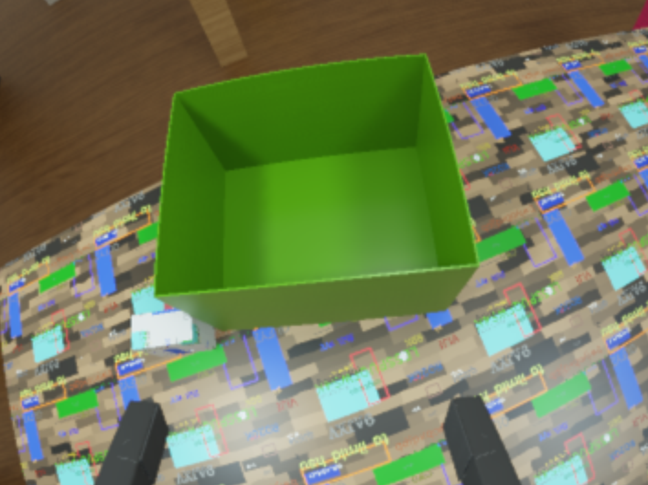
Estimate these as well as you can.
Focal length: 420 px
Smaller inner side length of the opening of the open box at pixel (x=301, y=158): 21.5 cm
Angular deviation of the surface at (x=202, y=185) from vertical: 0°
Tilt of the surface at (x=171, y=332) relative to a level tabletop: 0°
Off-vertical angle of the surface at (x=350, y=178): 90°
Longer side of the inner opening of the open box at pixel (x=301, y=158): 25.5 cm
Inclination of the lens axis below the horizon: 68°
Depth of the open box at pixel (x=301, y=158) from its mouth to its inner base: 16.5 cm
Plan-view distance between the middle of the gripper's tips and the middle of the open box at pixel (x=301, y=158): 20.2 cm
